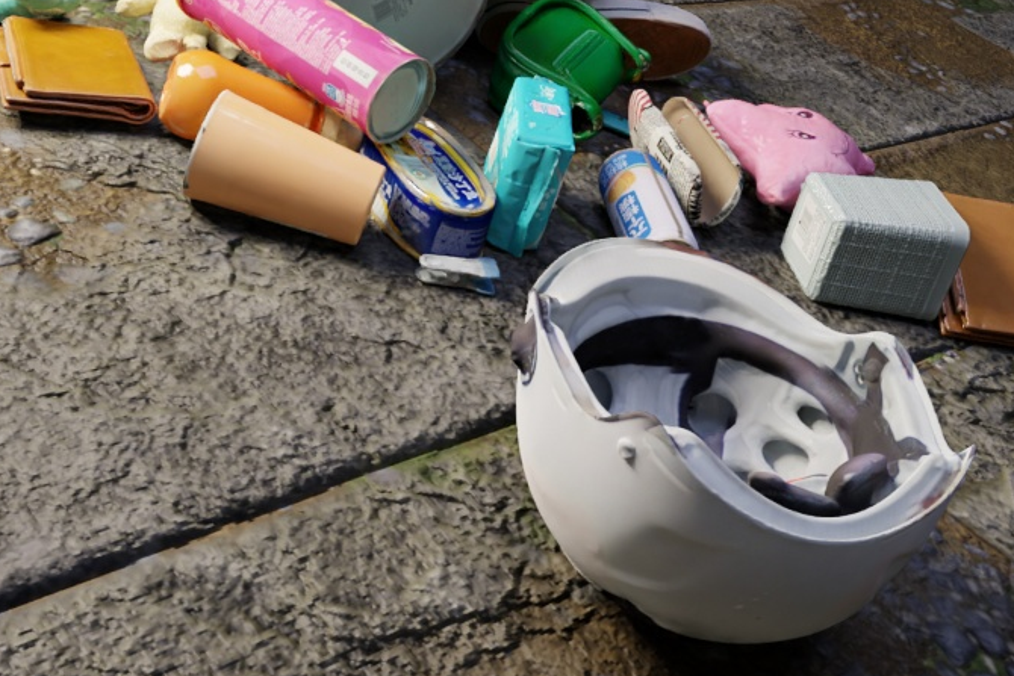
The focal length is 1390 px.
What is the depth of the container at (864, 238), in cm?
110.3
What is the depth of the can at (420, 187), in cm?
101.2
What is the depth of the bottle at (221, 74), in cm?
103.2
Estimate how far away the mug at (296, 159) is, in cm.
95.0
